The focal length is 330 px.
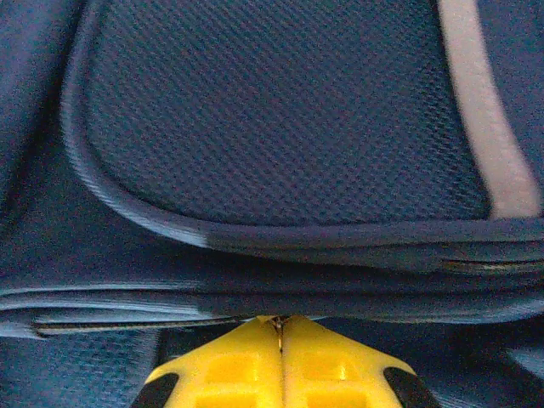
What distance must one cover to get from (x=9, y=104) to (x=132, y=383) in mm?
96

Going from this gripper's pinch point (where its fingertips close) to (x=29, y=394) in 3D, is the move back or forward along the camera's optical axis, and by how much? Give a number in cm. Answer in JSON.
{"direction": "forward", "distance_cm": 2.0}

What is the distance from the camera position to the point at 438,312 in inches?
3.29

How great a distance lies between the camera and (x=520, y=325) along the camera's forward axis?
0.105 metres

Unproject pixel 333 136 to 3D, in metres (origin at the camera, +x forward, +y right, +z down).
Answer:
(0.084, 0.015, -0.017)

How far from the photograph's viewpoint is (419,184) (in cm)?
8.1

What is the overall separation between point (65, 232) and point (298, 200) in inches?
2.66

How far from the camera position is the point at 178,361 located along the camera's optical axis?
0.223ft

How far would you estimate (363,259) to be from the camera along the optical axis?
0.254 ft

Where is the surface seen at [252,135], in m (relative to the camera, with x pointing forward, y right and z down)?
(0.084, -0.006, -0.018)

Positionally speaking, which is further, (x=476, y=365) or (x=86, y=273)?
(x=476, y=365)

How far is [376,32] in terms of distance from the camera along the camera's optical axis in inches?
3.76

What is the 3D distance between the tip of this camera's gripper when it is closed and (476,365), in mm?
68

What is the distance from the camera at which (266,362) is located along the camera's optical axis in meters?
0.067

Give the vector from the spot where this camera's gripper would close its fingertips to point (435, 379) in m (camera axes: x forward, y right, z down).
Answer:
(0.014, 0.051, 0.021)

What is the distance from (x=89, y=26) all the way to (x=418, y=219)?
0.337 feet

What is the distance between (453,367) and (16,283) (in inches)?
5.22

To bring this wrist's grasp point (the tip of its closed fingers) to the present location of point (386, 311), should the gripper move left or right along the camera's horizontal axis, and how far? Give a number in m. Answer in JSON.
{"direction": "right", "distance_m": 0.026}

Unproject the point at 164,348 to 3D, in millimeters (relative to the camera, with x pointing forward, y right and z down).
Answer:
(109, -37, 48)

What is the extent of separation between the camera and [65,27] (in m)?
0.105

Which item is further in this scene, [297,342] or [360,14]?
[360,14]

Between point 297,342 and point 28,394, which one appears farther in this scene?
point 28,394

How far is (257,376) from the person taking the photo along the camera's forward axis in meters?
0.063

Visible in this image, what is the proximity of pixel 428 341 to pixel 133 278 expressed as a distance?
95mm

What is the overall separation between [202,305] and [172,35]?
0.247 feet
